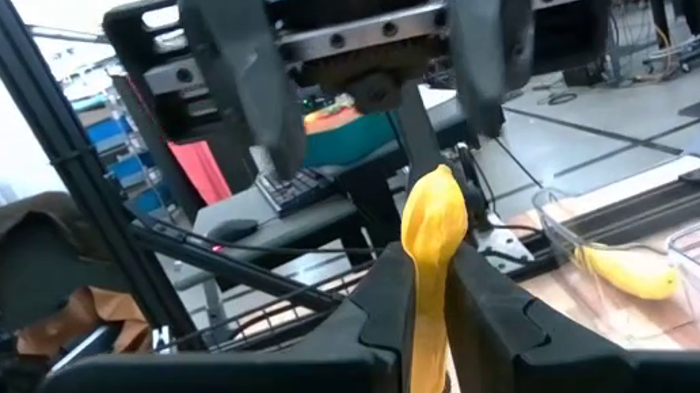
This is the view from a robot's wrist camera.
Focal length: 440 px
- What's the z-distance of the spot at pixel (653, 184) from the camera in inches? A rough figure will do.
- ~24 inches.
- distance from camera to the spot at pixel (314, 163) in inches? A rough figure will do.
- ~39 inches.
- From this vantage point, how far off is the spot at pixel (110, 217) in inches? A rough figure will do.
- ~18 inches.
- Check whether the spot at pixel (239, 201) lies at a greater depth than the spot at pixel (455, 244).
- Yes.
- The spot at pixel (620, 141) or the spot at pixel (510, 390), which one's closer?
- The spot at pixel (510, 390).
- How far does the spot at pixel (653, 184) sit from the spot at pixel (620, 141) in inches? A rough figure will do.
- ~113 inches.
